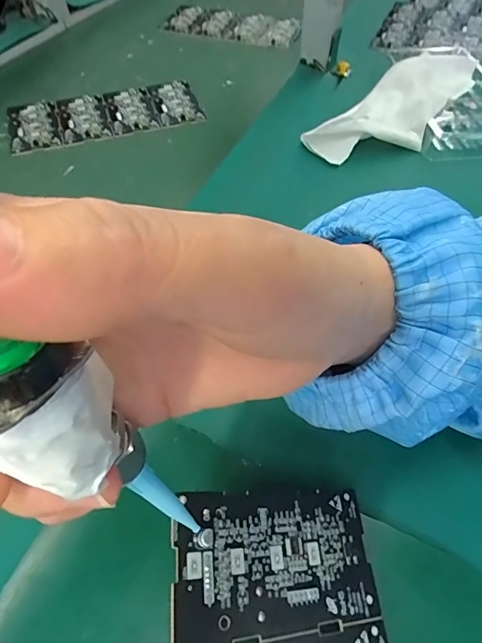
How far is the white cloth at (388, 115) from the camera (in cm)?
48.8
